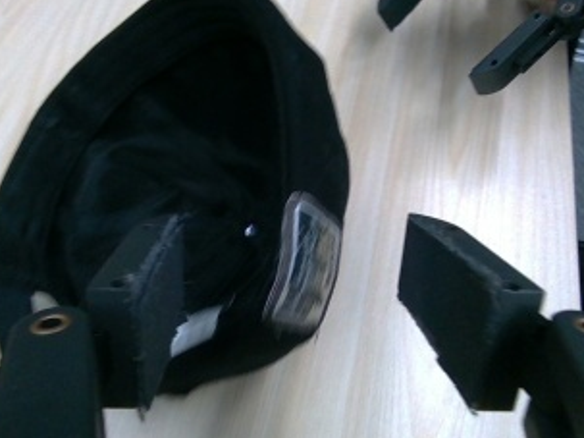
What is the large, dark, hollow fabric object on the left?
It is a black cap or hat, lying with its opening showing.
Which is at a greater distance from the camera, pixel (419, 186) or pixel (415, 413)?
The farther one is pixel (419, 186).
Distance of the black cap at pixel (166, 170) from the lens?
I'd say 24.7 cm.
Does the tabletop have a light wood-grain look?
Yes, it does.
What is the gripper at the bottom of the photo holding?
Nothing, its jaws are open.
